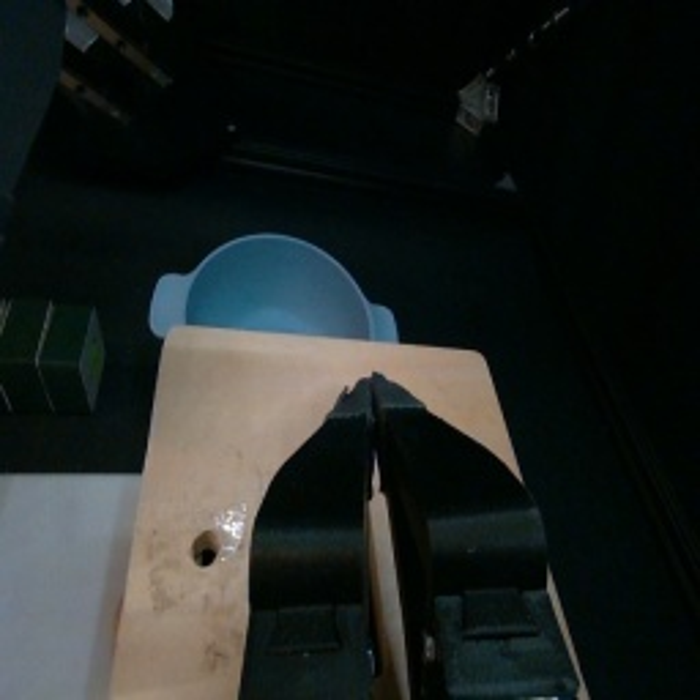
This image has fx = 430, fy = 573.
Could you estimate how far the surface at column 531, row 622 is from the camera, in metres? roughly 0.068 m
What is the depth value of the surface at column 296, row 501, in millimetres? roughly 77 mm
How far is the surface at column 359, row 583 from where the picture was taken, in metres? roughly 0.071 m
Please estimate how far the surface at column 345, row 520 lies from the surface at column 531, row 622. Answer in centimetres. roughly 3.2 cm
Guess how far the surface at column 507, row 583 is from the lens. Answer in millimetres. roughly 71 mm
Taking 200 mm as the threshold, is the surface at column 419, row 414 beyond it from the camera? no
